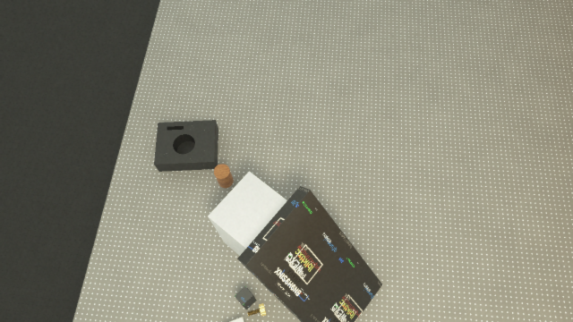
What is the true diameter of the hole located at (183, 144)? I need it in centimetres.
4

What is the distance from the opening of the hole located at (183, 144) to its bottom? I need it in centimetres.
3

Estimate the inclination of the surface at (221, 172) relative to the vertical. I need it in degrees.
89

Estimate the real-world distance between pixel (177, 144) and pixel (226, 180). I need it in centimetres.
13

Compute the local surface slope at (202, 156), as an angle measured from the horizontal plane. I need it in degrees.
1

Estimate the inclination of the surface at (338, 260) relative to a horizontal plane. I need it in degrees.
50

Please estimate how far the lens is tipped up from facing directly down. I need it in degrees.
24

